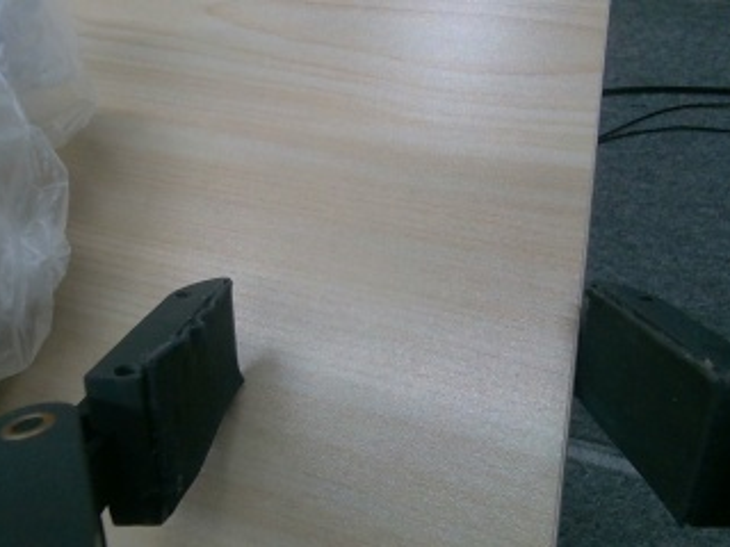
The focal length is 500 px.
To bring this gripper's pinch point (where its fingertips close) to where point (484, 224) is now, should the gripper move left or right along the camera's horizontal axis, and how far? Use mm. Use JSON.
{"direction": "right", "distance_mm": 20}

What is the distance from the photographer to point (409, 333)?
4.24 inches

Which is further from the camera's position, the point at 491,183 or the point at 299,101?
the point at 299,101

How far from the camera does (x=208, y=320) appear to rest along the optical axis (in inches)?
3.05

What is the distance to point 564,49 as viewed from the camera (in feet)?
0.47

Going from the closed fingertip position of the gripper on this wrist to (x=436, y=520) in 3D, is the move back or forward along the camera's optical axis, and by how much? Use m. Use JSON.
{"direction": "back", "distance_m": 0.022}

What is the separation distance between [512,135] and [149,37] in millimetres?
127

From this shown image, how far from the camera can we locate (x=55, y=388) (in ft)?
0.36

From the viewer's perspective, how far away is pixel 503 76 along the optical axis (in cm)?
13.9

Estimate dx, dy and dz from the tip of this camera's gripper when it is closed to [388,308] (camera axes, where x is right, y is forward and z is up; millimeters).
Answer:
(-3, -1, -1)

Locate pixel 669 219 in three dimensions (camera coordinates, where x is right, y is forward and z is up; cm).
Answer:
(55.1, 89.6, 9.7)

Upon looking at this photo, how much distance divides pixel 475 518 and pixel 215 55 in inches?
5.92

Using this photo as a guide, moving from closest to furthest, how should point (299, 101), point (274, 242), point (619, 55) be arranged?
point (274, 242)
point (299, 101)
point (619, 55)

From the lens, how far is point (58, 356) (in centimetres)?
11.5

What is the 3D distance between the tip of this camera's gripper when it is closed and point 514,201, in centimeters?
3.8

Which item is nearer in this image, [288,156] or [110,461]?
[110,461]

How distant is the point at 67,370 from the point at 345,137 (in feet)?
0.29

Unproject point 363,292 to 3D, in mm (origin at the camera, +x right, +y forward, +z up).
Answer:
(0, 113, -4)

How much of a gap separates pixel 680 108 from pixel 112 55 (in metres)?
1.14

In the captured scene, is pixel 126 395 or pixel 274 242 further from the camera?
pixel 274 242

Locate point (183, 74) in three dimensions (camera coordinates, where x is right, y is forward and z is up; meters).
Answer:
(-0.058, 0.157, 0.064)

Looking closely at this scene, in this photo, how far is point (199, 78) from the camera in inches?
6.08

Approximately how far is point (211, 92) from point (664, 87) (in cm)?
116.4

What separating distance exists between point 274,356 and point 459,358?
0.131 ft

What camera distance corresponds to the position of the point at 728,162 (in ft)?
3.07

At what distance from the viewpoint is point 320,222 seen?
12.4cm

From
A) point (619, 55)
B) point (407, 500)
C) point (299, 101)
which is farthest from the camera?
point (619, 55)
